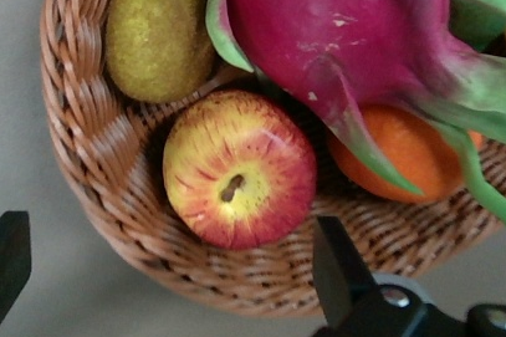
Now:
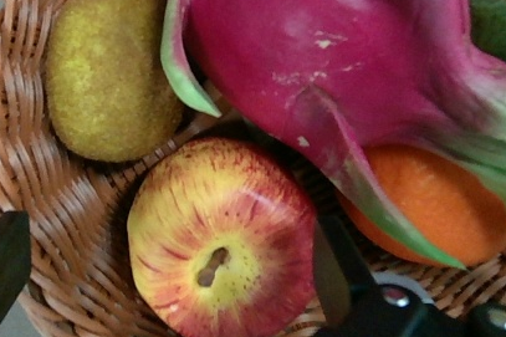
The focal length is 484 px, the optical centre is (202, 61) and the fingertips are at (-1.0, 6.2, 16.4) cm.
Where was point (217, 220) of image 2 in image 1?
[241, 151]
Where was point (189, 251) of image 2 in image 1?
[217, 174]
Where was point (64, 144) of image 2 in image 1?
[116, 86]
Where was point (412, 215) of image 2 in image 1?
[388, 159]
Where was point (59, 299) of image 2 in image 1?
[112, 202]
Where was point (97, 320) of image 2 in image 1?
[138, 222]
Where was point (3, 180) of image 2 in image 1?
[74, 109]
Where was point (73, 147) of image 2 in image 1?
[126, 88]
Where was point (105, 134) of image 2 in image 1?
[155, 80]
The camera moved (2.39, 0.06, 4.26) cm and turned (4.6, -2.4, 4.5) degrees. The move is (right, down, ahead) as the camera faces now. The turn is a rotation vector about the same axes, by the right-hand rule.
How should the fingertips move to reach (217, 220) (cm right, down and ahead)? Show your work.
Same point in image 1: (241, 151)
Lens distortion: small
Corrected for the turn = (241, 151) rotated by (-4.6, 2.4, -4.5) degrees = (271, 188)
Parallax in x = 271 - 217 = 54 px
Pixels from centre = 271 - 202 = 69 px
Depth = (focal length * move right - pixels from centre * move ahead) / parallax = (484 * 2.39 - 69 * 4.26) / 54 = (1156.76 - 293.94) / 54 = 862.82 / 54 = 16.0 cm
Right of the camera = (x - centre x) * depth / focal length = (217 - 202) * 16.0 / 484 = 0.5 cm
Down from the camera = (y - centre y) * depth / focal length = (220 - 61) * 16.0 / 484 = 5.3 cm
Offset = (right, down, depth) - fingertips = (0.5, 5.3, 16.0) - (-1.0, 6.2, 16.4) = (1.5, -0.9, -0.4) cm
Between the fingers? yes
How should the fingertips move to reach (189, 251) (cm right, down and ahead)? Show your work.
Same point in image 1: (217, 174)
Lens distortion: small
Corrected for the turn = (217, 174) rotated by (-4.6, 2.4, -4.5) degrees = (248, 214)
Parallax in x = 248 - 189 = 59 px
Pixels from centre = 248 - 202 = 46 px
Depth = (focal length * move right - pixels from centre * move ahead) / parallax = (484 * 2.39 - 46 * 4.26) / 59 = (1156.76 - 195.96) / 59 = 960.8 / 59 = 16.3 cm
Right of the camera = (x - centre x) * depth / focal length = (189 - 202) * 16.3 / 484 = -0.4 cm
Down from the camera = (y - centre y) * depth / focal length = (251 - 61) * 16.3 / 484 = 6.4 cm
Offset = (right, down, depth) - fingertips = (-0.4, 6.4, 16.3) - (-1.0, 6.2, 16.4) = (0.6, 0.2, -0.1) cm
Between the fingers? yes
